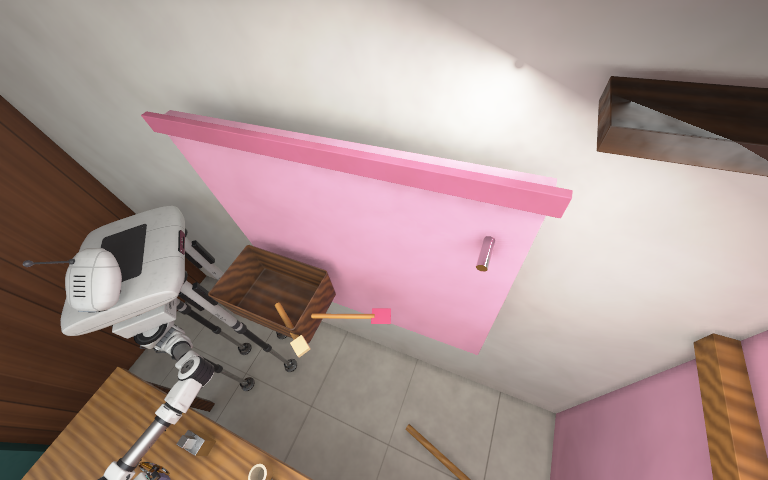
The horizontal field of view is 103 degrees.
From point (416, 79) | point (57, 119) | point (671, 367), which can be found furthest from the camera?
point (57, 119)

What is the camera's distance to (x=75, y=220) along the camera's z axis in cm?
191.5

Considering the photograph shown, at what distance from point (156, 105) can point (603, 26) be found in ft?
4.181

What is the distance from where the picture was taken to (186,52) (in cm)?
81.1

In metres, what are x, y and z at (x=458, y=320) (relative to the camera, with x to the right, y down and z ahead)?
(0.252, 0.272, 1.033)

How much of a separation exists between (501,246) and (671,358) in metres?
0.893

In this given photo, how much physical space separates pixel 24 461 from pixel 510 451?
3.029 metres

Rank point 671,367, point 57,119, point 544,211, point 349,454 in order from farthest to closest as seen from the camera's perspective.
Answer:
point 349,454
point 57,119
point 671,367
point 544,211

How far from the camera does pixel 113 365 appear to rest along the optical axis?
2.359 metres

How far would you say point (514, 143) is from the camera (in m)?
0.647

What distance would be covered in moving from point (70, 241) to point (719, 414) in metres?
3.068

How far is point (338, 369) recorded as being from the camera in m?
2.311

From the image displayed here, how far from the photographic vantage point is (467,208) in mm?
602

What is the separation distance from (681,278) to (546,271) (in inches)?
11.67

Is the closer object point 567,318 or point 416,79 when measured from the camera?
point 416,79

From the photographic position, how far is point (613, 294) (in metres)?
0.891

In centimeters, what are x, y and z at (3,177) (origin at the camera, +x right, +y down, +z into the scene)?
(-198.6, -32.6, 159.4)

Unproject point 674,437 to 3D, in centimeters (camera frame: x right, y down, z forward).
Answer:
(92.1, 62.6, 96.8)

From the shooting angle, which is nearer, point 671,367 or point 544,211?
point 544,211

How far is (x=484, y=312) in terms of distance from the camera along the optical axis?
914mm

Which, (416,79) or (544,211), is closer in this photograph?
(544,211)

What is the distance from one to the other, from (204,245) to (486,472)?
2.370 meters

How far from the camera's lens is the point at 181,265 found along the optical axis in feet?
4.071
